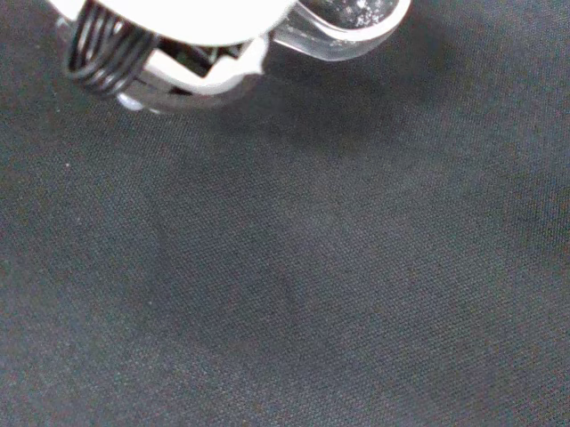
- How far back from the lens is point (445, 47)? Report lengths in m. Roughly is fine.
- About 0.16 meters from the camera.
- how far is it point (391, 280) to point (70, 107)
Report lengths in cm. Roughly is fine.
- About 9 centimeters apart.
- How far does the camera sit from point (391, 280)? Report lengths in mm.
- I'd estimate 135 millimeters.
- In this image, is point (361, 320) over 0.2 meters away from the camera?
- No
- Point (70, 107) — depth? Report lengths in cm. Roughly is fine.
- Point (70, 107) sits about 14 centimeters away.
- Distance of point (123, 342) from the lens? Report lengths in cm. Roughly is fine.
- Its depth is about 12 centimeters.
